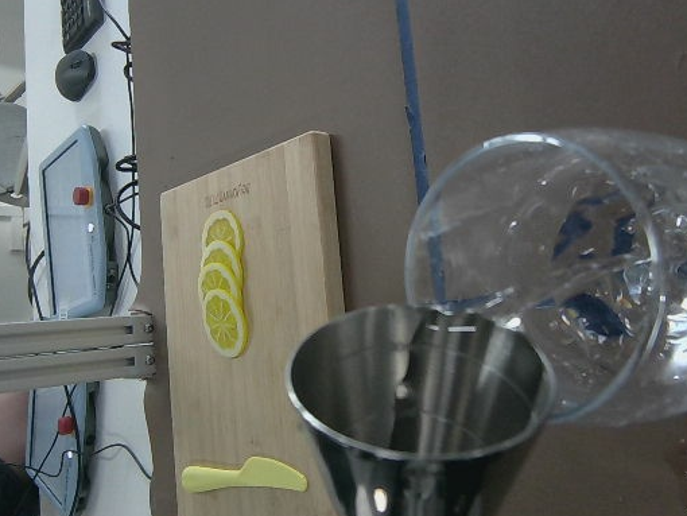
Query: which one closer to camera, the spot at pixel <100, 256> or the spot at pixel <179, 264>? Tell me briefly.
Result: Should be the spot at pixel <179, 264>.
Query: Of the spot at pixel <411, 457> and the spot at pixel <679, 449>, which lies nearer to the camera? Tell me briefly.
Result: Pretty sure it's the spot at pixel <411, 457>.
Query: If I'm looking through this camera, how far away is the spot at pixel <256, 384>? Tell me briefly.
Result: Depth: 50.9 centimeters.
Query: Estimate how far from the lens the spot at pixel <468, 458> is. Tell me briefly.
Result: 13.6 centimeters or so.
Query: How far off is the spot at pixel <170, 253> from whoever took this picture? Tell me briefly.
Result: 61.5 centimeters, roughly.
